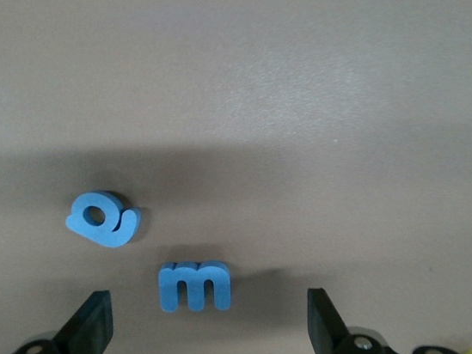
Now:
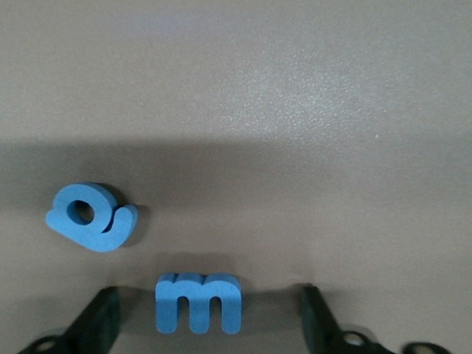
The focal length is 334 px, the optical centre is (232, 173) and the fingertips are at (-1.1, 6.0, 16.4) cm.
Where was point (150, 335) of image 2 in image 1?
[156, 313]
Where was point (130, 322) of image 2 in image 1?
[139, 303]
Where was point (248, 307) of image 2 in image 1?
[236, 287]
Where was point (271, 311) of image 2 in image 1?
[257, 290]
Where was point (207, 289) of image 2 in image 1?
[201, 274]
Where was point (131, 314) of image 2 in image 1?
[139, 296]
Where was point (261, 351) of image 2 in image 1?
[250, 324]
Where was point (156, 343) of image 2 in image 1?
[162, 319]
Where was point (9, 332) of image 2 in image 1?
[38, 313]
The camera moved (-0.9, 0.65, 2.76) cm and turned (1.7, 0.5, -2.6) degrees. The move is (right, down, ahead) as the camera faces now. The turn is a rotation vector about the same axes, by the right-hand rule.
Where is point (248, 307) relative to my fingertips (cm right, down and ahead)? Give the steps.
Same point in image 1: (236, 287)
Lens distortion: small
Without the rotation = (236, 287) rotated by (-1.7, -0.5, 2.6) degrees = (228, 298)
Disparity in x = 228 - 248 = -20 px
Pixels from centre = 228 - 232 = -4 px
Depth = (focal length * move right - pixels from centre * move ahead) / disparity = (334 * (-0.9) - (-4) * 2.76) / (-20) = (-300.6 - (-11.04)) / (-20) = -289.56 / (-20) = 14.5 cm
Right of the camera = (x - centre x) * depth / focal length = (248 - 232) * 14.5 / 334 = 0.7 cm
Down from the camera = (y - centre y) * depth / focal length = (307 - 173) * 14.5 / 334 = 5.8 cm
Offset = (right, down, depth) - fingertips = (0.7, 5.8, 14.5) - (-1.1, 6.0, 16.4) = (1.8, -0.2, -1.9) cm
Between the fingers? yes
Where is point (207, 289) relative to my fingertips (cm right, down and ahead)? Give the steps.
Same point in image 1: (201, 274)
Lens distortion: small
Without the rotation = (201, 274) rotated by (-1.7, -0.5, 2.6) degrees = (193, 283)
Disparity in x = 193 - 207 = -14 px
Pixels from centre = 193 - 232 = -39 px
Depth = (focal length * move right - pixels from centre * move ahead) / disparity = (334 * (-0.9) - (-39) * 2.76) / (-14) = (-300.6 - (-107.64)) / (-14) = -192.96 / (-14) = 13.8 cm
Right of the camera = (x - centre x) * depth / focal length = (207 - 232) * 13.8 / 334 = -1.0 cm
Down from the camera = (y - centre y) * depth / focal length = (289 - 173) * 13.8 / 334 = 4.8 cm
Offset = (right, down, depth) - fingertips = (-1.0, 4.8, 13.8) - (-1.1, 6.0, 16.4) = (0.1, -1.2, -2.6) cm
Between the fingers? maybe
